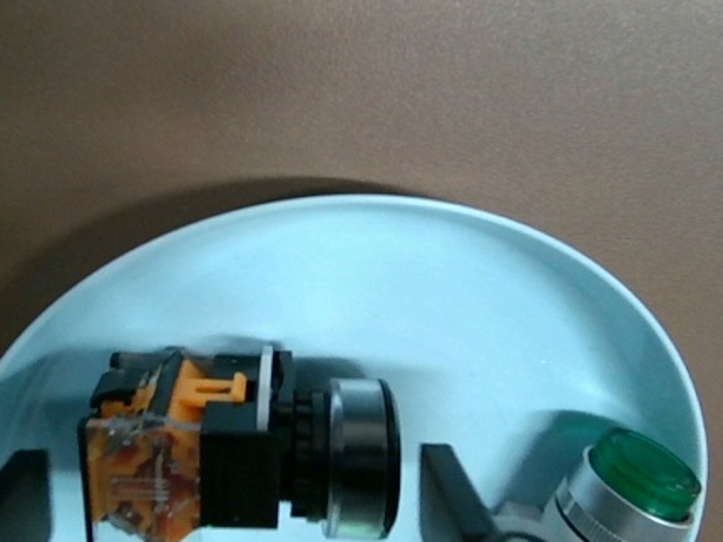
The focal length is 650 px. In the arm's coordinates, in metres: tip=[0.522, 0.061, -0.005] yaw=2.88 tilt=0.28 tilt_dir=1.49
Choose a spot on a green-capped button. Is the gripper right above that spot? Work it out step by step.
Green-capped button: at (633, 477)
Spot straight below the gripper: (237, 459)
Gap right in the picture ≈ 0.093 m
Gap up in the picture ≈ 0.004 m
Picture right, in the arm's axes = (cos(yaw), sin(yaw)) = (cos(2.88), sin(2.88)) = (-0.966, 0.259)
Picture up, in the arm's axes = (-sin(yaw), cos(yaw)) = (-0.259, -0.966)
Move = gap right * picture right + gap up * picture up = 0.093 * (-0.966, 0.259) + 0.004 * (-0.259, -0.966) = (-0.091, 0.020) m
Target = tip + move = (0.522, 0.061) + (-0.091, 0.020) = (0.431, 0.081) m
Length of the move = sqrt((-0.091)^2 + 0.020^2) = 0.093 m
Lined up (within 0.02 m)? 0.093 >= 0.02, so no
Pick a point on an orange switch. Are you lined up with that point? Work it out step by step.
Orange switch: at (240, 454)
Spot straight below the gripper: (237, 459)
Gap right in the picture ≈ 0.002 m
Gap up in the picture ≈ 0.026 m
Picture right, in the arm's axes = (cos(yaw), sin(yaw)) = (cos(2.88), sin(2.88)) = (-0.966, 0.259)
Picture up, in the arm's axes = (-sin(yaw), cos(yaw)) = (-0.259, -0.966)
Move = gap right * picture right + gap up * picture up = 0.002 * (-0.966, 0.259) + 0.026 * (-0.259, -0.966) = (-0.009, -0.025) m
Target = tip + move = (0.522, 0.061) + (-0.009, -0.025) = (0.513, 0.036) m
Length of the move = sqrt((-0.009)^2 + (-0.025)^2) = 0.027 m
Lined up (within 0.02 m)? 0.027 >= 0.02, so no
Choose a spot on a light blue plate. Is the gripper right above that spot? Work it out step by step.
Light blue plate: at (472, 311)
Spot straight below the gripper: (237, 459)
Gap right in the picture ≈ 0.056 m
Gap up in the picture ≈ 0.042 m
Picture right, in the arm's axes = (cos(yaw), sin(yaw)) = (cos(2.88), sin(2.88)) = (-0.966, 0.259)
Picture up, in the arm's axes = (-sin(yaw), cos(yaw)) = (-0.259, -0.966)
Move = gap right * picture right + gap up * picture up = 0.056 * (-0.966, 0.259) + 0.042 * (-0.259, -0.966) = (-0.065, -0.026) m
Target = tip + move = (0.522, 0.061) + (-0.065, -0.026) = (0.457, 0.035) m
Length of the move = sqrt((-0.065)^2 + (-0.026)^2) = 0.070 m
Lined up (within 0.02 m)? 0.070 >= 0.02, so no
